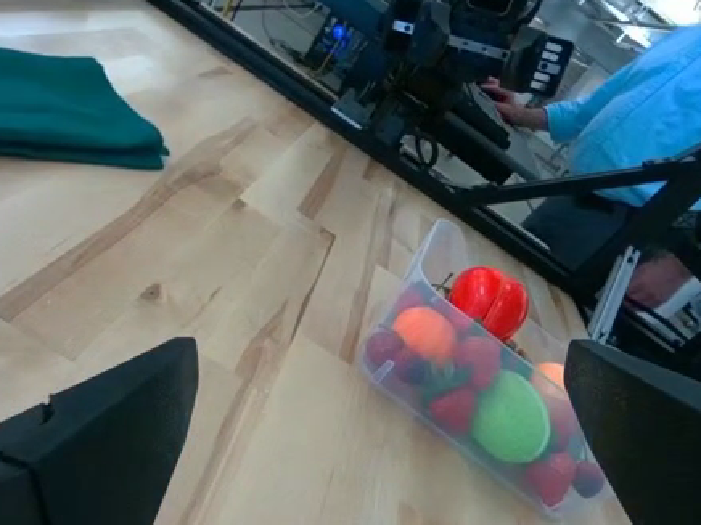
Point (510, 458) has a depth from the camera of 11.1 inches.
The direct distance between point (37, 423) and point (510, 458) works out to 10.4 inches.
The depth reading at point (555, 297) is 25.8 inches.
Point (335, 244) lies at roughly 13.6 inches from the camera.
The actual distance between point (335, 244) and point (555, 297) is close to 16.3 inches.
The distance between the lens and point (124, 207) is 10.2 inches.
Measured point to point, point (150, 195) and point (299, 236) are 3.7 inches apart.
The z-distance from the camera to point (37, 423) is 2.7 inches.
